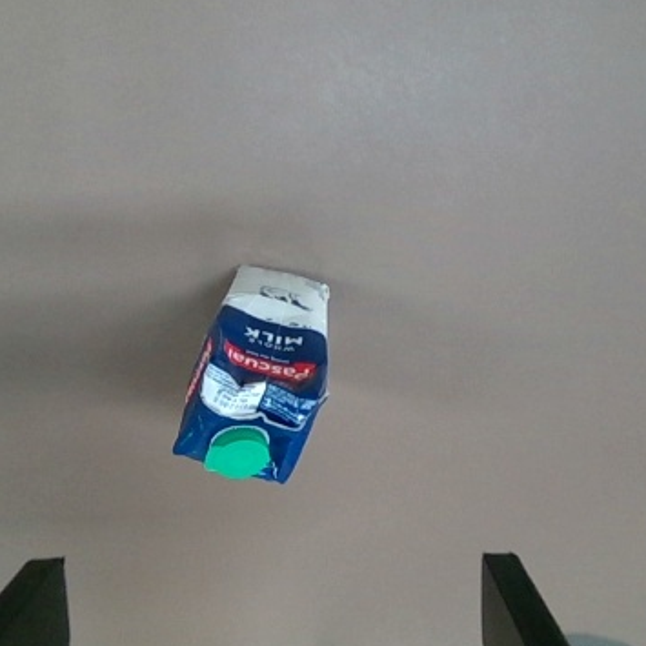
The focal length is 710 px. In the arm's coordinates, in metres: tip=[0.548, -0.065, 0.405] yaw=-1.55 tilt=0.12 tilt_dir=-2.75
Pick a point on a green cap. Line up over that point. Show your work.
Green cap: at (237, 452)
Going straight down, the gripper lands at: (279, 284)
Error right in the image ≈ -0.023 m
Error up in the image ≈ -0.065 m
Image right, in the arm's axes = (cos(yaw), sin(yaw)) = (cos(-1.55), sin(-1.55)) = (0.021, -1.000)
Image up, in the arm's axes = (-sin(yaw), cos(yaw)) = (1.000, 0.021)
Move = error right · image right + error up · image up = -0.023 · (0.021, -1.000) + (-0.065) · (1.000, 0.021) = (-0.065, 0.022) m
New position = tip + move = (0.548, -0.065) + (-0.065, 0.022) = (0.483, -0.043) m
Length of the move = √((-0.065)² + 0.022²) = 0.069 m
Lined up before moving (within 0.02 m)? 0.069 ≥ 0.02, so no
